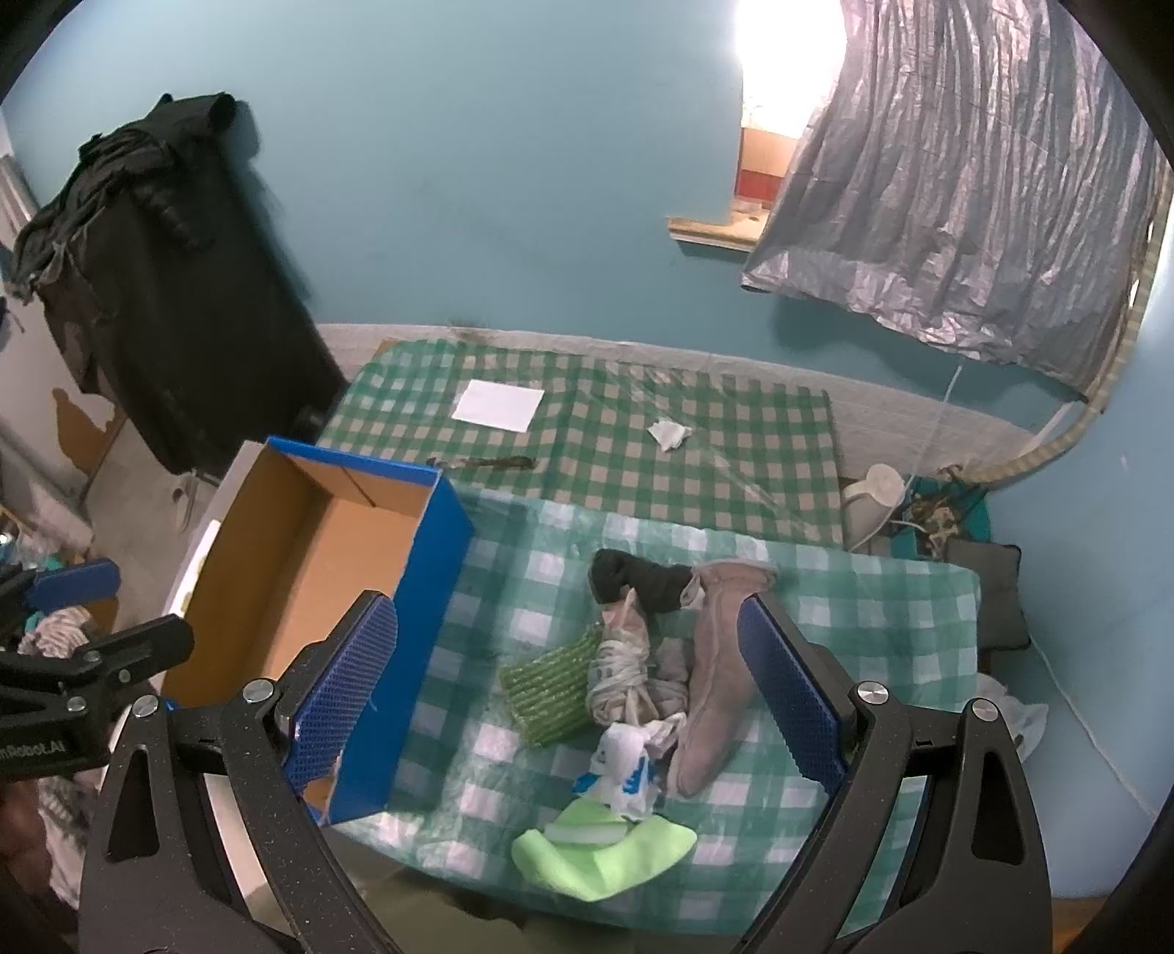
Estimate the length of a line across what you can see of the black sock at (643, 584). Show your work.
Actual size: about 8.6 cm
Edges: (587, 572), (683, 594)
Size in pixels = sqrt((683 - 587)^2 + (594 - 572)^2) = 98 px
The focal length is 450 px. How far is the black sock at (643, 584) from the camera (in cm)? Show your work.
Depth = focal length * actual size / size in pixels = 450 * 8.6 / 98 = 39.5 cm
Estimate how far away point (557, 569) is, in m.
0.43
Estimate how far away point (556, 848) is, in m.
0.27
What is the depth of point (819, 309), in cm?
75.2
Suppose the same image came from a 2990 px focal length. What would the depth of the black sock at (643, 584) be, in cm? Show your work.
Depth = focal length * actual size / size in pixels = 2990 * 8.6 / 98 = 262.4 cm
